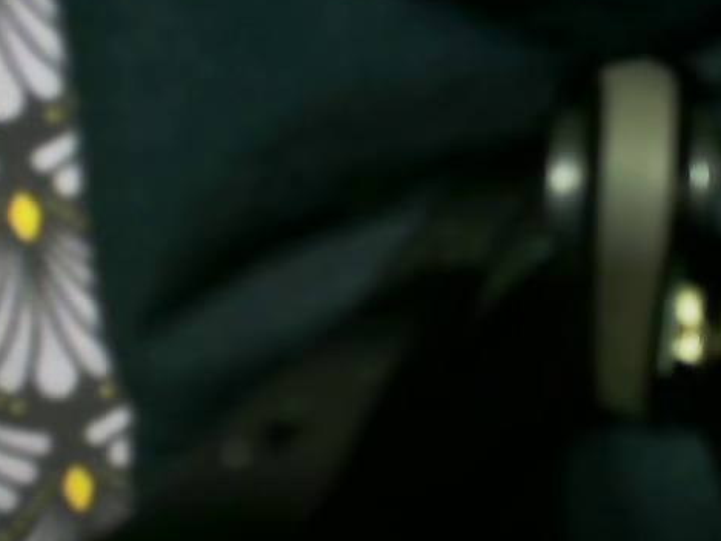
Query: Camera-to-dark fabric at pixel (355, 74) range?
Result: Close to 0.110 m.
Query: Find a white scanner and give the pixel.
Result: I'd need a view that shows the white scanner, and this one doesn't.
